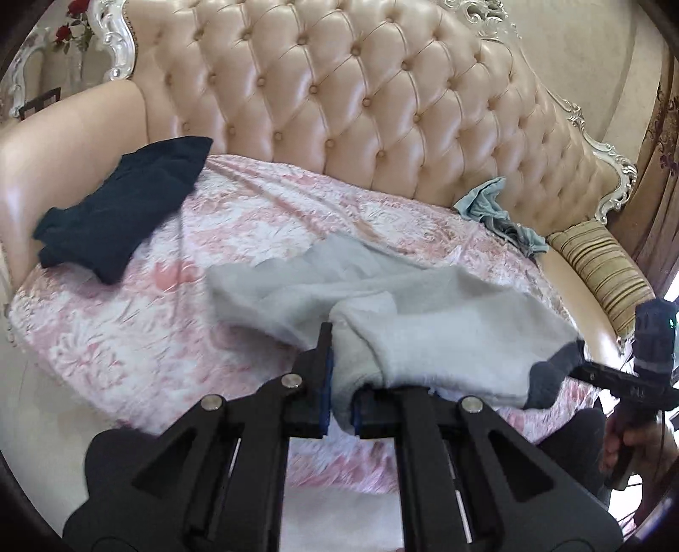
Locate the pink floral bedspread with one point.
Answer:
(127,331)

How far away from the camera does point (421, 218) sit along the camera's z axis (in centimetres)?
56.0

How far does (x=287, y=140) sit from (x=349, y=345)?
0.607 meters

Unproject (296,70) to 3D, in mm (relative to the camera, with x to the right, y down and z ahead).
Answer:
(-102, -468, 484)

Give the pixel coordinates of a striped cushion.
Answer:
(602, 267)

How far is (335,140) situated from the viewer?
1.922 feet

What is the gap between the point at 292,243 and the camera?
0.388 meters

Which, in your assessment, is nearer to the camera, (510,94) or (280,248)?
(280,248)

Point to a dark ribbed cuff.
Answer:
(547, 377)

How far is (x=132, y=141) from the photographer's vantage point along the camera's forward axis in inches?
16.36

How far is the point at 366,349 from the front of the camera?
9.0 centimetres

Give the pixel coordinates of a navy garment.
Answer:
(123, 204)

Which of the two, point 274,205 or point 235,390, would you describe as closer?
point 235,390

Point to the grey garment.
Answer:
(424, 322)

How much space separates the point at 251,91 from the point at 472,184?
63.5 cm

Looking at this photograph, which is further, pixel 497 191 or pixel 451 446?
pixel 497 191

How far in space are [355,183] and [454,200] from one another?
288mm

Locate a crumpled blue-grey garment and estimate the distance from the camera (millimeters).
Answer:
(501, 216), 668 millimeters

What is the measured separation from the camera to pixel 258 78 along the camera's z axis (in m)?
0.483

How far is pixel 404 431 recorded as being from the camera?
0.198 ft

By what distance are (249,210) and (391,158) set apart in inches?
15.33

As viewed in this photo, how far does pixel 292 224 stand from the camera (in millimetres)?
416

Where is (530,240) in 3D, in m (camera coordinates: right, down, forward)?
(0.546, -0.085, 0.608)
